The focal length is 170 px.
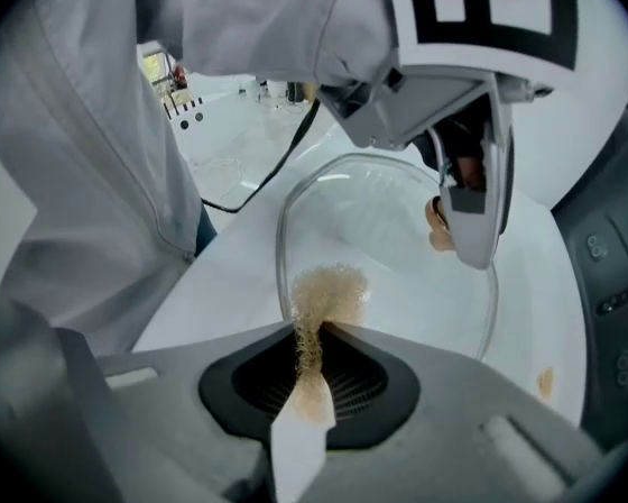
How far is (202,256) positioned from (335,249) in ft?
0.447

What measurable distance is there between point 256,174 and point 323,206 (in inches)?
52.41

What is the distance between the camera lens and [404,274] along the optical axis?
19.2cm

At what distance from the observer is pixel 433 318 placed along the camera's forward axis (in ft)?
0.597

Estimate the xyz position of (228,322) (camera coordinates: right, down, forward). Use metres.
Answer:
(-0.075, 0.064, 0.137)

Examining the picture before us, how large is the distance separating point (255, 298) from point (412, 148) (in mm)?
329

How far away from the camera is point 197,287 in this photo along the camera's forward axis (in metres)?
0.141

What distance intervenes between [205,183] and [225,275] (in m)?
1.435

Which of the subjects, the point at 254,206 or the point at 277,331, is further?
the point at 254,206

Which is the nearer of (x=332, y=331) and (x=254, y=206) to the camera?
(x=332, y=331)

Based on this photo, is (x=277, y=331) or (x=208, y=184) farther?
(x=208, y=184)

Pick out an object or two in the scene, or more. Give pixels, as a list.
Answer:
- tan scrub sponge (330, 290)

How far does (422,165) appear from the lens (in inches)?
9.14

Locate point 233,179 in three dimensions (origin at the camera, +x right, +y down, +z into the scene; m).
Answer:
(-0.659, -0.582, 1.234)

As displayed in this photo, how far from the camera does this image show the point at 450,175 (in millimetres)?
75

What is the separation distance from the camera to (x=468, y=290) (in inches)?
7.52

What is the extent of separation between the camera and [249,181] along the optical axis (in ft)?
4.078

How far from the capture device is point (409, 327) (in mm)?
174
